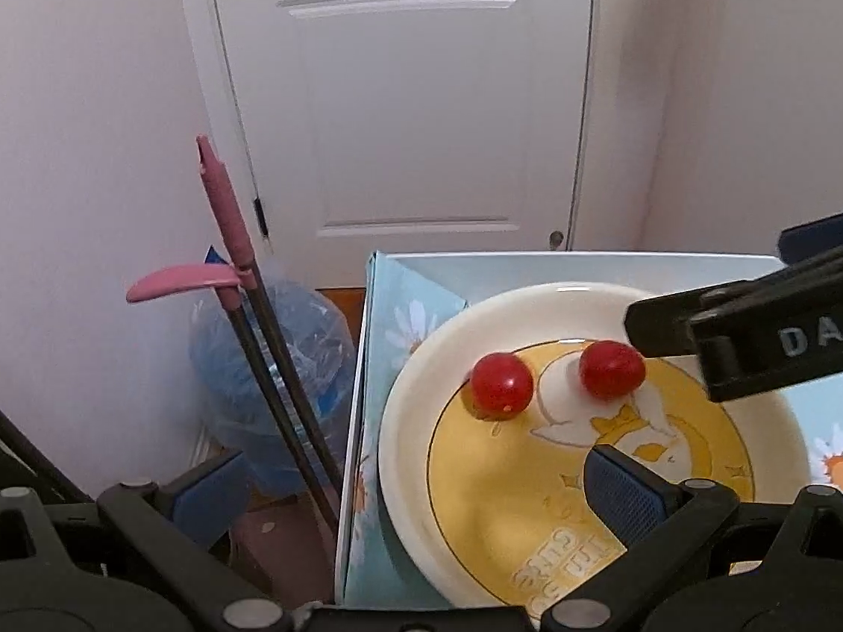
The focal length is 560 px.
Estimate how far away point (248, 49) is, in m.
1.019
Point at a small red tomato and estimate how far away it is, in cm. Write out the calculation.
Location: (612, 371)
Opposite edges: (612, 340), (612, 399)
Span in the image = 399 - 340 = 59 px
Physical span ≈ 3.0 cm
Distance = focal length * physical span / span in the image = 560 * 3.0 / 59 = 28.5 cm
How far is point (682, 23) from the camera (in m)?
0.927
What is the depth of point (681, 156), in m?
1.053
